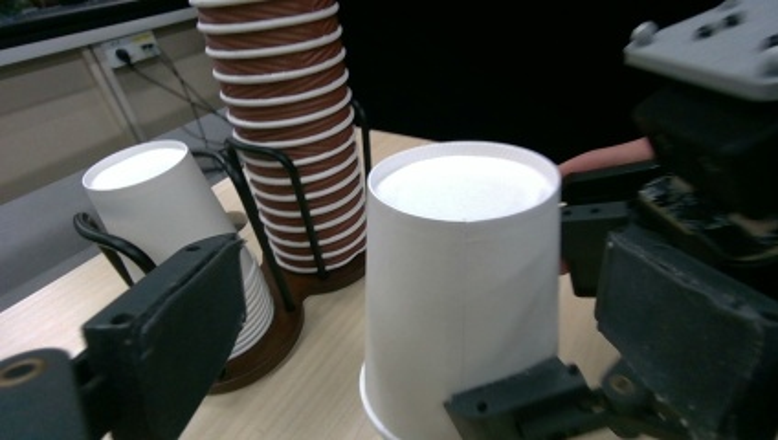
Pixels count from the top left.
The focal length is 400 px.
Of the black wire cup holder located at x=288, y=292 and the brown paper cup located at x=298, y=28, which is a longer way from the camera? the black wire cup holder
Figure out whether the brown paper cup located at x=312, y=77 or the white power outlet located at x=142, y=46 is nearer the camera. I'd say the brown paper cup.
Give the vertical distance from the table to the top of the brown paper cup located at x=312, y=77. Its top is 0.168 m up.
